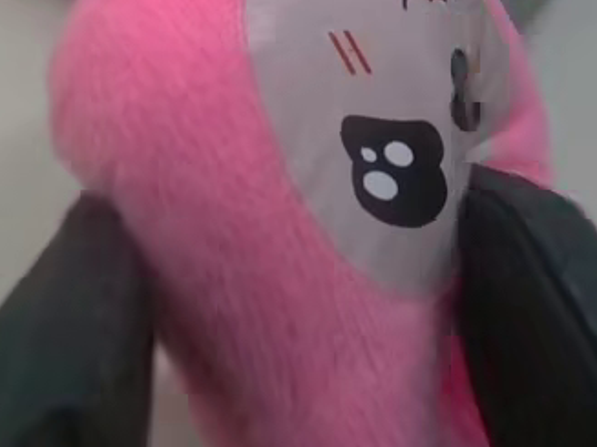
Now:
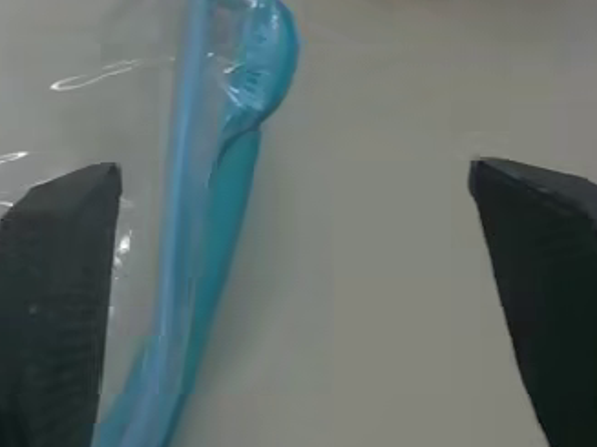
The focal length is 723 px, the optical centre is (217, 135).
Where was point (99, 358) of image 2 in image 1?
on the gripper
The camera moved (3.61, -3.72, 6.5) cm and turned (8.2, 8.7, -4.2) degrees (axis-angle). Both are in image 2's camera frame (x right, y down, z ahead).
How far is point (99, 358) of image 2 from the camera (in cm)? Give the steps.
Match in image 1: it moves with the camera, so can't triangulate
Depth ≈ 8.3 cm
